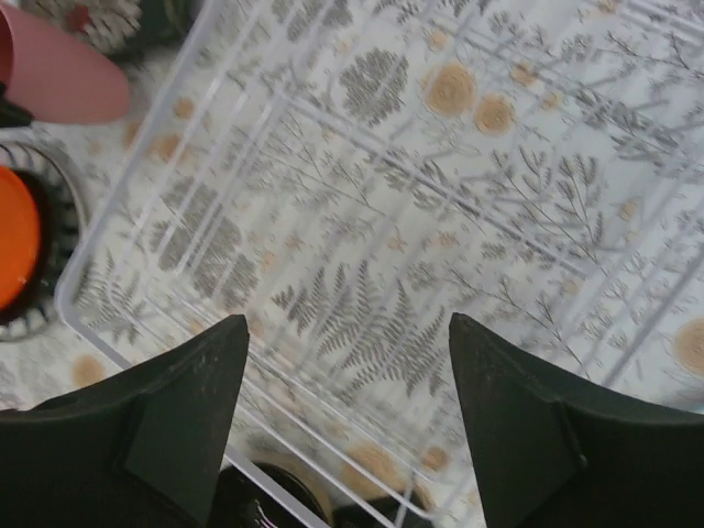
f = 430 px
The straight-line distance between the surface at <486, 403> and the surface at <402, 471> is 10.6 inches.
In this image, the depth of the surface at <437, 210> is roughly 13.4 inches.
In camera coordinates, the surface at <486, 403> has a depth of 4.3 inches.
